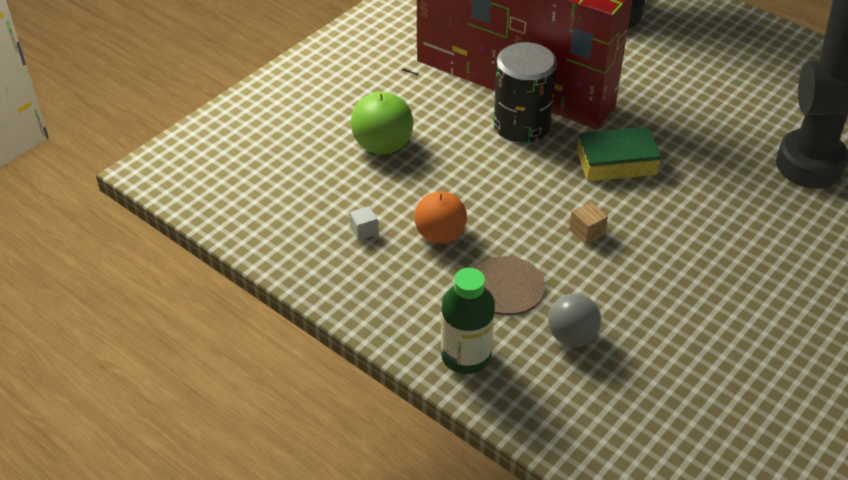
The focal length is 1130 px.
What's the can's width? 0.07 m wide.
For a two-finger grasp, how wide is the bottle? Close to 0.05 m.
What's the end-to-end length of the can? Estimated 0.13 m.
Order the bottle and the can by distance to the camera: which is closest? The bottle is closest.
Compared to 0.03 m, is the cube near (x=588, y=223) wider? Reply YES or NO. YES
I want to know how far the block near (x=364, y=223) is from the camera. 1.30 m.
